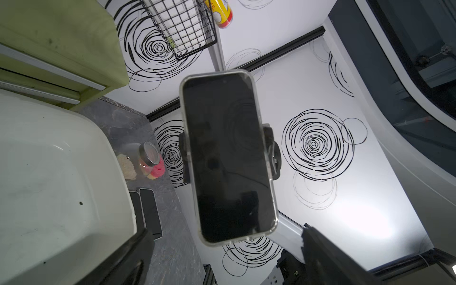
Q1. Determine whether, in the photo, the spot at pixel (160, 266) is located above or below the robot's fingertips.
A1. Below.

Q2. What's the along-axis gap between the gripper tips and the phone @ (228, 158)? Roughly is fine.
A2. About 7 cm.

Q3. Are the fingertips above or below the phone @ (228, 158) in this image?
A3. Below.

